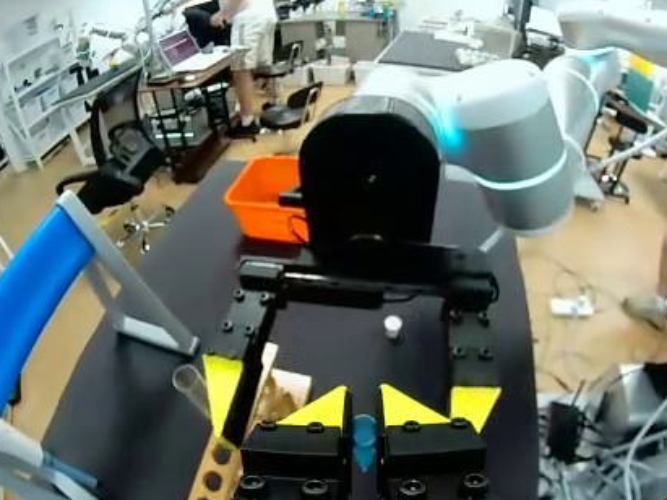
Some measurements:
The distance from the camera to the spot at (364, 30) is 319.0 cm.
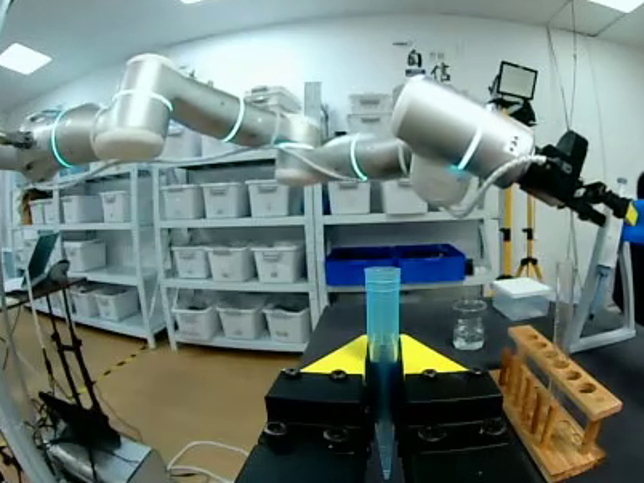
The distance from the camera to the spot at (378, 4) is 218.9 cm.
